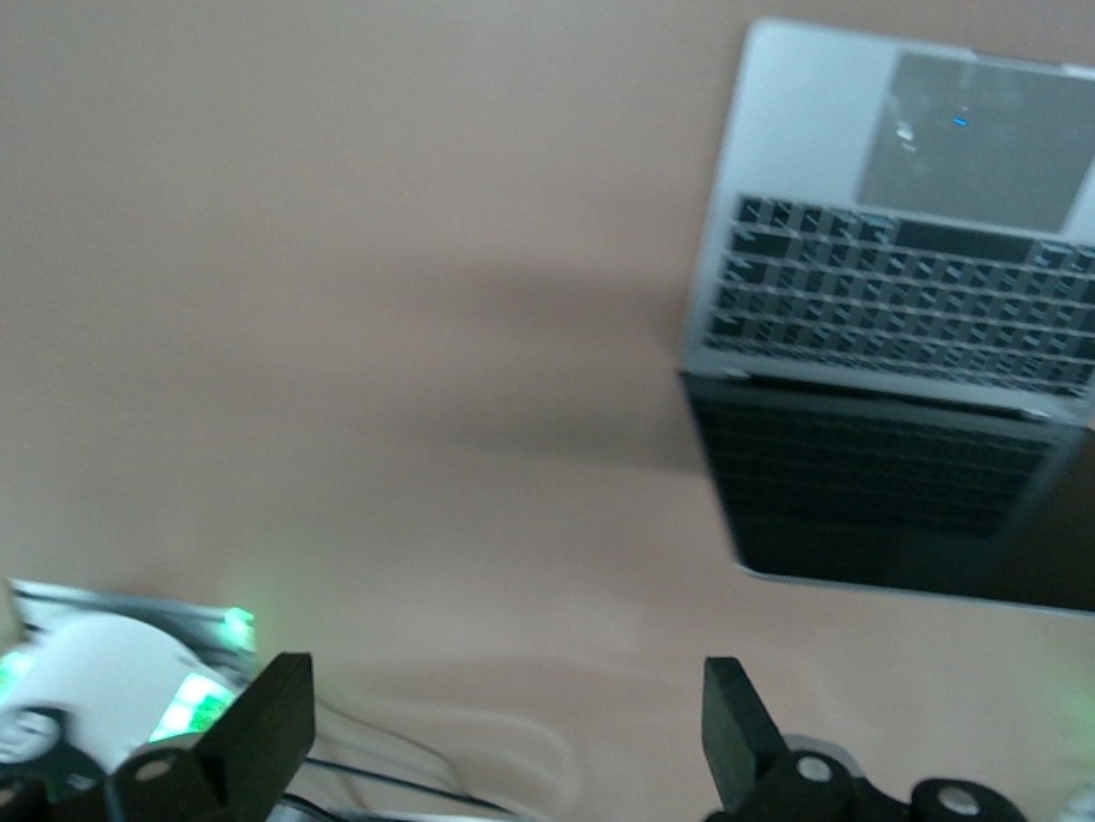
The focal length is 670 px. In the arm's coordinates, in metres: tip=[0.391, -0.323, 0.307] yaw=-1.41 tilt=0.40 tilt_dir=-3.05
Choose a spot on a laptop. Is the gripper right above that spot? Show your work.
Laptop: pixel (887, 358)
Going straight down, the gripper lands at: (548, 291)
Error right in the picture ≈ 0.230 m
Error up in the picture ≈ -0.047 m
Picture right, in the arm's axes = (cos(yaw), sin(yaw)) = (cos(-1.41), sin(-1.41)) = (0.160, -0.987)
Picture up, in the arm's axes = (-sin(yaw), cos(yaw)) = (0.987, 0.160)
Move = error right * picture right + error up * picture up = 0.230 * (0.160, -0.987) + (-0.047) * (0.987, 0.160) = (-0.010, -0.235) m
New position = tip + move = (0.391, -0.323) + (-0.010, -0.235) = (0.381, -0.558) m
Length of the move = sqrt((-0.010)^2 + (-0.235)^2) = 0.235 m
Lined up (within 0.02 m)? 0.235 >= 0.02, so no
